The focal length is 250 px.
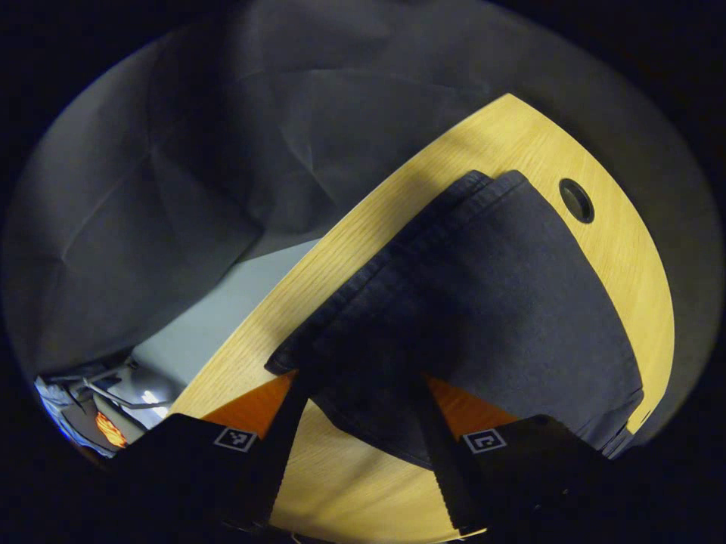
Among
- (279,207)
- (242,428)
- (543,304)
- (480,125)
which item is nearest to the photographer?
(242,428)

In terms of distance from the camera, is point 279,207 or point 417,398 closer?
point 417,398

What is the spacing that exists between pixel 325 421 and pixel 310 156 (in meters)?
0.51

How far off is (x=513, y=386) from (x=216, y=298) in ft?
3.29

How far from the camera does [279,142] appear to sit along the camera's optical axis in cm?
39.5

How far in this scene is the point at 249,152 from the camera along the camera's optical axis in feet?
1.26

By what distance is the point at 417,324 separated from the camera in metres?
0.14

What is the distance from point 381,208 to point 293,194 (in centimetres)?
49.2

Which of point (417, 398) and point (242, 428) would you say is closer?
point (242, 428)

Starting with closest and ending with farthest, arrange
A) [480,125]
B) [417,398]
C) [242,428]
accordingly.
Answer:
[242,428]
[417,398]
[480,125]

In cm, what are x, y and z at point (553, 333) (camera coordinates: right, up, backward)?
(14.9, -5.4, -14.1)

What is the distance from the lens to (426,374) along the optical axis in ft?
0.44

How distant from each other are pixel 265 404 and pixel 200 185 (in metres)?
0.47

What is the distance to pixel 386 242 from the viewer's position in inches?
6.05

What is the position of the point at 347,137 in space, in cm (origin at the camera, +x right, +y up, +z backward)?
(-2.9, 29.6, -39.9)

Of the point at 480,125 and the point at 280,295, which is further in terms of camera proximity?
the point at 480,125

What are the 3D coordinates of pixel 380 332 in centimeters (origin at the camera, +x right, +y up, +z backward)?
(1.0, -4.1, -14.0)

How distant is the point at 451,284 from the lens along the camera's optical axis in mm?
144

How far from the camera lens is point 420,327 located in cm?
14.0

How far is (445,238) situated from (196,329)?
1.06 meters

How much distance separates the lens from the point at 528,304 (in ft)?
0.47

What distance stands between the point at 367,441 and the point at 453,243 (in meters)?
0.16

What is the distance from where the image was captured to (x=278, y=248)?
844 millimetres
